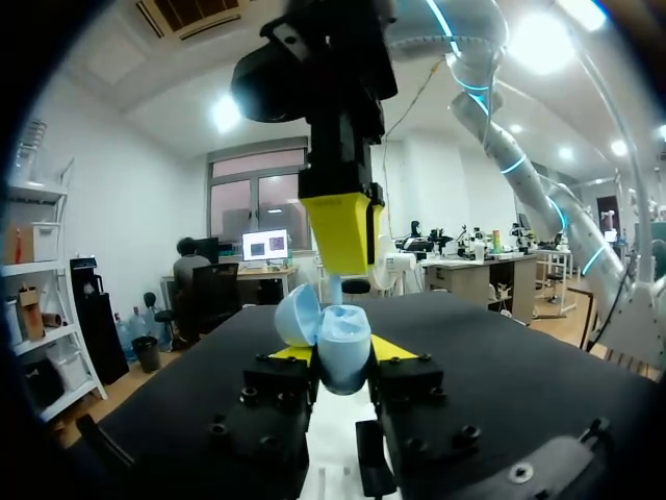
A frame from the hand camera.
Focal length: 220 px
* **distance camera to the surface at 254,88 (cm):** 10
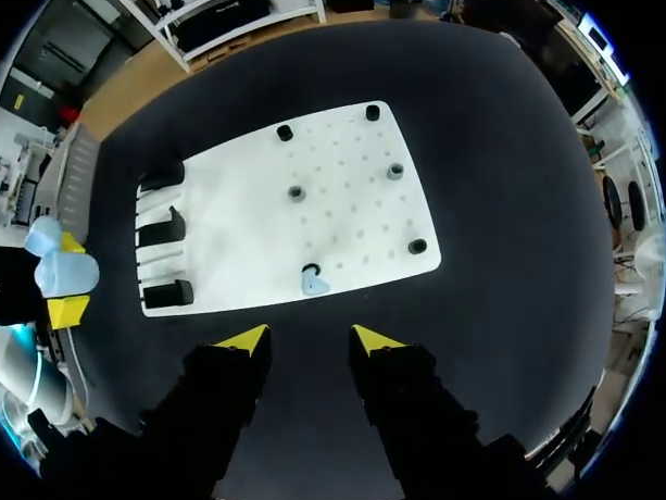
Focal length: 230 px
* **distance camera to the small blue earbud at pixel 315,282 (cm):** 14
